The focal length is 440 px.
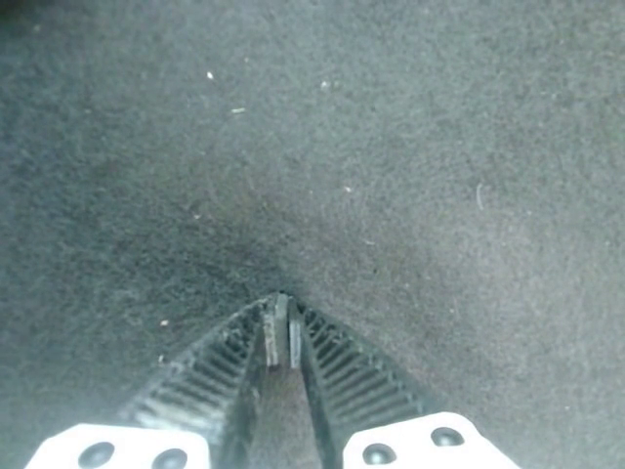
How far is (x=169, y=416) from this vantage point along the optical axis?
8.8 cm

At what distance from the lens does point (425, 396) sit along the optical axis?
9.5 centimetres

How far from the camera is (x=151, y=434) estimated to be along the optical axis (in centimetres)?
7.8

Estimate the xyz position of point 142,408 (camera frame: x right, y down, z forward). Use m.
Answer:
(-0.036, 0.035, 0.089)

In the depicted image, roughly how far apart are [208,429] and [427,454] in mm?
41

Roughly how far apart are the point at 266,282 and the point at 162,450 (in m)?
0.08

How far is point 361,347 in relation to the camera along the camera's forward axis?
0.367 ft

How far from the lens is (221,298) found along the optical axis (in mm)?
147

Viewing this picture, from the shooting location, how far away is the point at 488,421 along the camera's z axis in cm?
16.5

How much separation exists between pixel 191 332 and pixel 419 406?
8.3 cm

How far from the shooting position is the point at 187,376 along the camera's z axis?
9.8 cm

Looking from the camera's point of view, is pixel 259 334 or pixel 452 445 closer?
pixel 452 445

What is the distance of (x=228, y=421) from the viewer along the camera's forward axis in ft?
0.29

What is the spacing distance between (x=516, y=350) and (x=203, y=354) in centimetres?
11.4

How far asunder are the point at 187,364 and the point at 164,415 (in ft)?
0.05

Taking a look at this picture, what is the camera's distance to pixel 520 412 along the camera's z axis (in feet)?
0.54

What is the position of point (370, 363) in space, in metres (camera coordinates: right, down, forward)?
(0.012, 0.031, 0.106)

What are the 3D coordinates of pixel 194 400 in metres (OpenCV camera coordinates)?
(-0.026, 0.034, 0.092)

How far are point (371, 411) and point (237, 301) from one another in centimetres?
6.9
